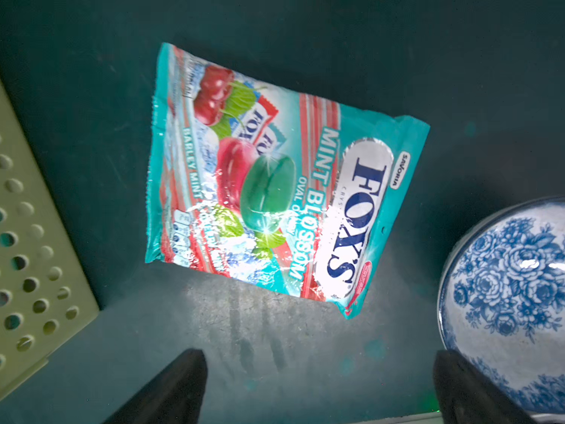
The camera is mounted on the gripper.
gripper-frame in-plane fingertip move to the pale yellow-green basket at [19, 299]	left 18.3 centimetres, down 2.2 centimetres
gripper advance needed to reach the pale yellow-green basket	5.5 centimetres
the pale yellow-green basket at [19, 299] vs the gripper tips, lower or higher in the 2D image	higher
